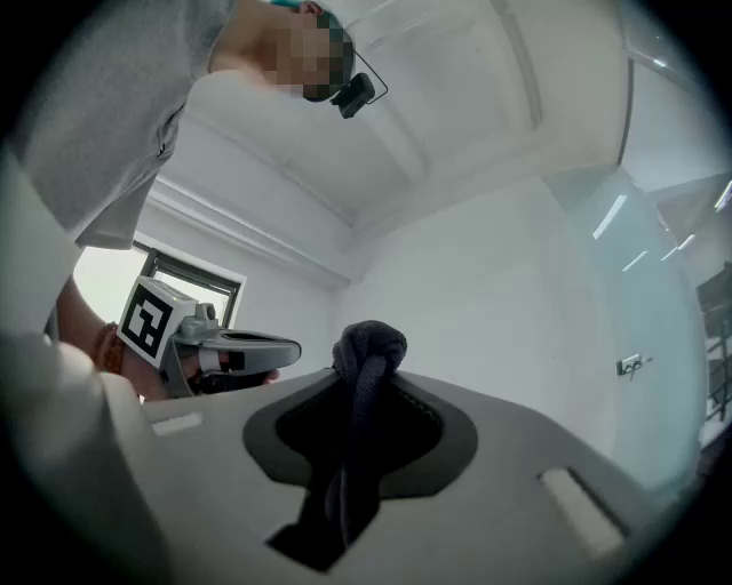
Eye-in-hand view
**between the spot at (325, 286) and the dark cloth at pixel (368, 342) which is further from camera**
spot at (325, 286)

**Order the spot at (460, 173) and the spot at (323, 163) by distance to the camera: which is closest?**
spot at (460, 173)

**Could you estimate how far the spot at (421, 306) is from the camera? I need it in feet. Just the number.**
4.5

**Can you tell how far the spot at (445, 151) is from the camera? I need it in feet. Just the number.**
5.2

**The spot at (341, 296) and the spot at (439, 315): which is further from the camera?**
spot at (341, 296)

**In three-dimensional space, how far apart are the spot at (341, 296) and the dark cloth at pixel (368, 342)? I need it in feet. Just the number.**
6.8

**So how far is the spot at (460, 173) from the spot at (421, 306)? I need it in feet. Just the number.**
4.8

